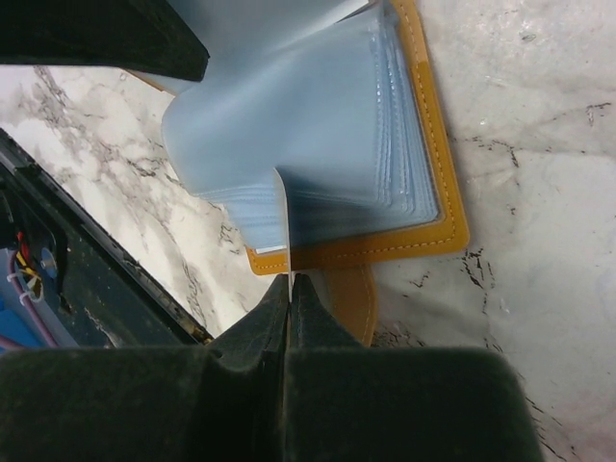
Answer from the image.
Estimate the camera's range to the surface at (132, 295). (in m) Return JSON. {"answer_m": 0.279}
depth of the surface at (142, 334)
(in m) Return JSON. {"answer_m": 0.282}
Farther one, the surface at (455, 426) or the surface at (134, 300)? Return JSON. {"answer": "surface at (134, 300)"}
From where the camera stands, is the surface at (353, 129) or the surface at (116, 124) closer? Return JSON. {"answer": "surface at (353, 129)"}
